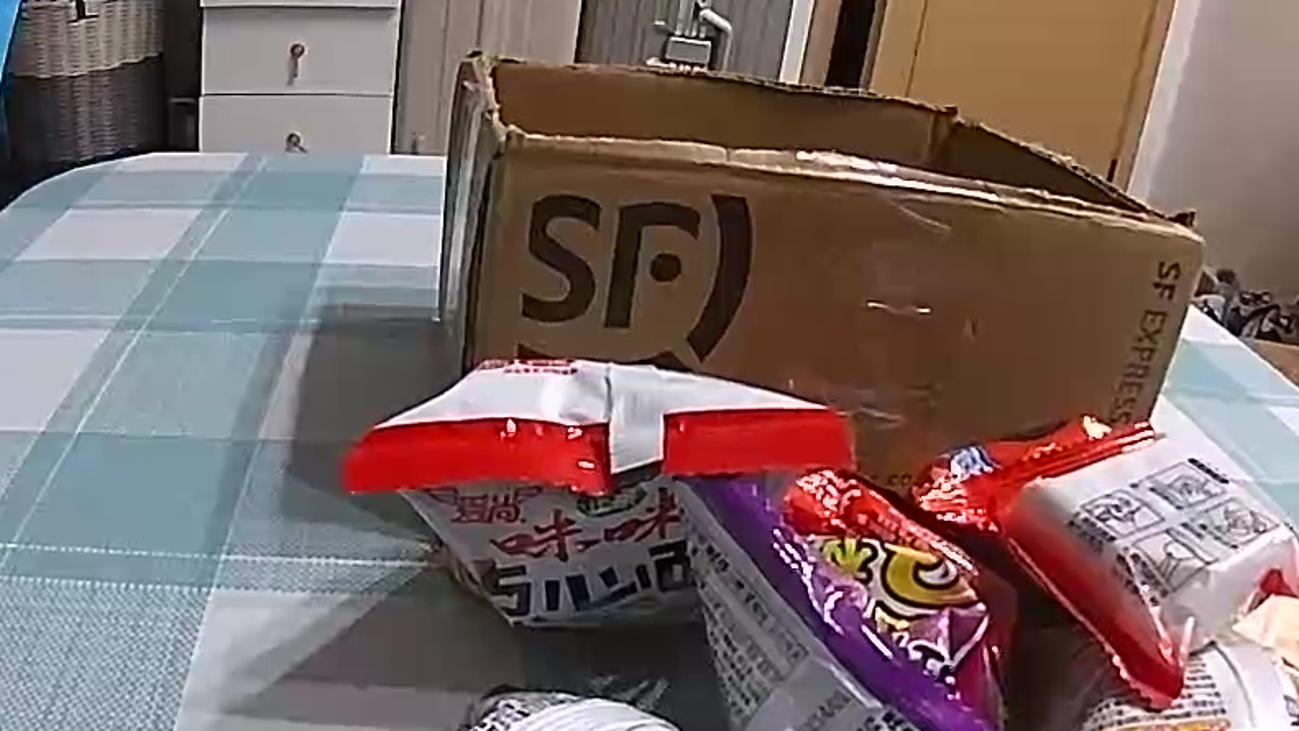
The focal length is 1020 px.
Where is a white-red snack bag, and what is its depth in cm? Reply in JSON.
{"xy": [544, 477], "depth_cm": 25.2}
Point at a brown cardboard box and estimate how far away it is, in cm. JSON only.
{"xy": [910, 268], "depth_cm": 35.1}
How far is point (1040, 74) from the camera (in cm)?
318.7
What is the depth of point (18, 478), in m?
0.35
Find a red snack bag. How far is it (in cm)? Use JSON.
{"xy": [1119, 521], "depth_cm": 28.4}
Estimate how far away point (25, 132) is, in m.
1.94
